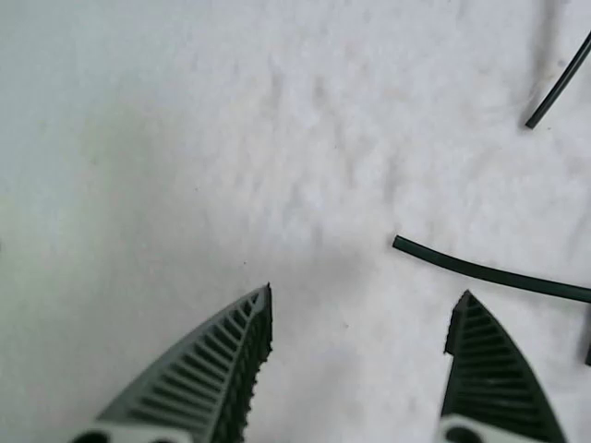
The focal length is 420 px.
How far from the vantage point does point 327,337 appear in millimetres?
153

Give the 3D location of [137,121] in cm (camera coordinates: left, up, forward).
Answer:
(6.3, 4.0, 17.7)

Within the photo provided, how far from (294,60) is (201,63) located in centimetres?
3.9

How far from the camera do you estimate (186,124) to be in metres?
0.17

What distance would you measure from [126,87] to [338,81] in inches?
3.56

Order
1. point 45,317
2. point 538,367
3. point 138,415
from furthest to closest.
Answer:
point 45,317, point 538,367, point 138,415

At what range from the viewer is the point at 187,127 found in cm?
17.4

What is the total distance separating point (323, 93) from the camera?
169 mm

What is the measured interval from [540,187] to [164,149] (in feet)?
0.47

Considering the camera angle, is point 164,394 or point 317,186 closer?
point 164,394

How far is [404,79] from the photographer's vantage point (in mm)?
165

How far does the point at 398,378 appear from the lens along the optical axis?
0.15 metres

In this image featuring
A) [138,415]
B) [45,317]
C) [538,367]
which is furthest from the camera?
[45,317]

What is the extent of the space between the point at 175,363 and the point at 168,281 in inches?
3.08

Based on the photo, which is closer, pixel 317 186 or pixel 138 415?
pixel 138 415

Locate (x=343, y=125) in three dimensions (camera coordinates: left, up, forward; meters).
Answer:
(-0.022, 0.036, 0.165)

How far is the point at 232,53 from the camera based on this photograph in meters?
0.18

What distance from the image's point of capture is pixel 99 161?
0.580 ft

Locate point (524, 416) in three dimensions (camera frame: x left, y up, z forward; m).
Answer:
(-0.044, -0.037, 0.077)

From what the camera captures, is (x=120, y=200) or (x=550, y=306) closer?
(x=550, y=306)

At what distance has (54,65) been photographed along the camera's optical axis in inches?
7.37

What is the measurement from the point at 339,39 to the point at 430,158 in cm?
6.1

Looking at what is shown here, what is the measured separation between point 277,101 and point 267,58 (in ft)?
0.06
